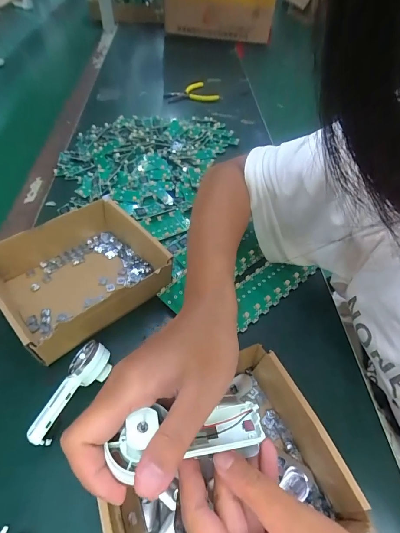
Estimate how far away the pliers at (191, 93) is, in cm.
73.8
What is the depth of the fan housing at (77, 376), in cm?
28.0
